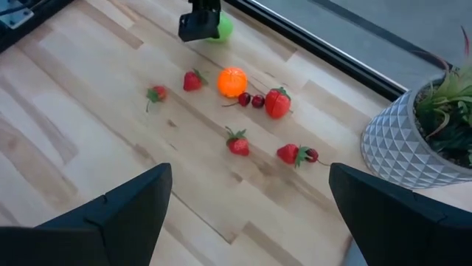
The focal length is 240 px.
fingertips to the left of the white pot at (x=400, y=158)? Yes.
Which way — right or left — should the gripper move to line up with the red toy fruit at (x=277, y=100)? Right.
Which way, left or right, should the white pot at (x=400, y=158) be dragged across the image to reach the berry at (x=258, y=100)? Left.
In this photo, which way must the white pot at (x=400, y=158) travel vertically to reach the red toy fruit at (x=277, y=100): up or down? Up.
